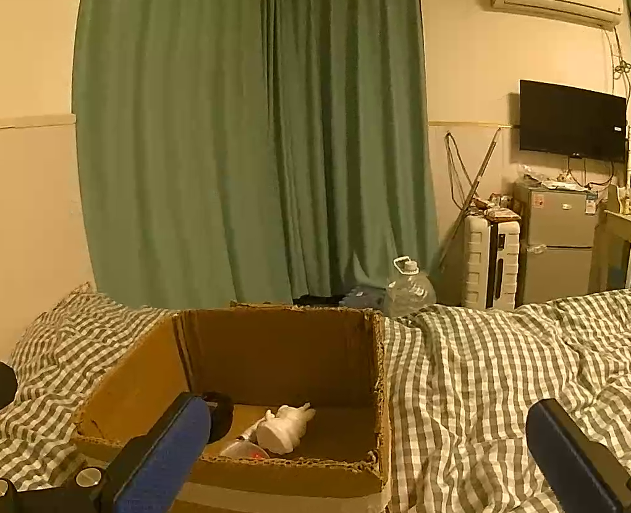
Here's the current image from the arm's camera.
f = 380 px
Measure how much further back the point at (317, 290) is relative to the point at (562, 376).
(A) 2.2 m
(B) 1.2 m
(A)
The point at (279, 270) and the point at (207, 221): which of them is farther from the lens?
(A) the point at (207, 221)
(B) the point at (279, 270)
(B)
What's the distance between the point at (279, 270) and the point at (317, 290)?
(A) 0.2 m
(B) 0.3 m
(B)
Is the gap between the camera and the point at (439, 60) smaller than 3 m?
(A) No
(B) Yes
(B)
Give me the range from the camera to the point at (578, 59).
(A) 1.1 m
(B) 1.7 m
(B)
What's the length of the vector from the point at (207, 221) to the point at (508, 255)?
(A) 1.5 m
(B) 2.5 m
(A)
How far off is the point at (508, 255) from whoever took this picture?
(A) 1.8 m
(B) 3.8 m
(A)
